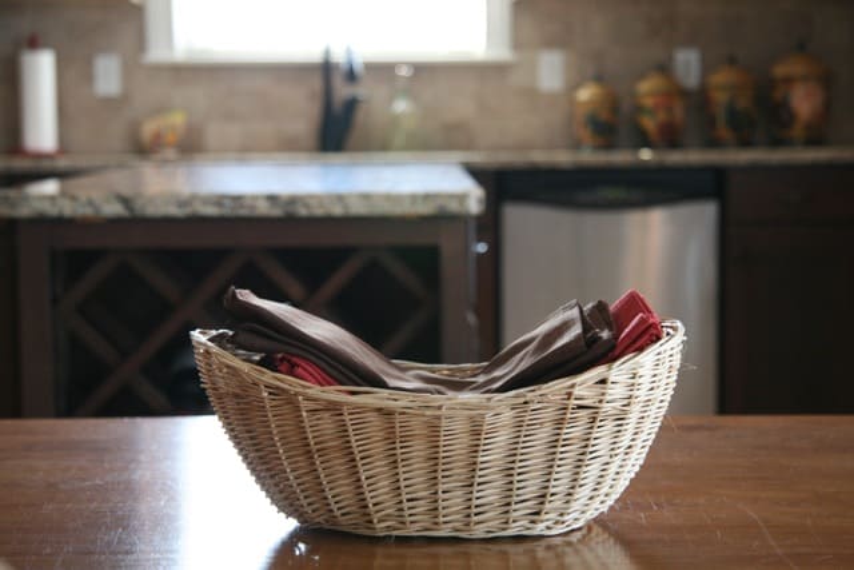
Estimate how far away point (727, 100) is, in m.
4.488
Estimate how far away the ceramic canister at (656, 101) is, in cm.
450.0
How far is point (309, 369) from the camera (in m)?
0.801
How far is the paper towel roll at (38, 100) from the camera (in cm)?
455.1
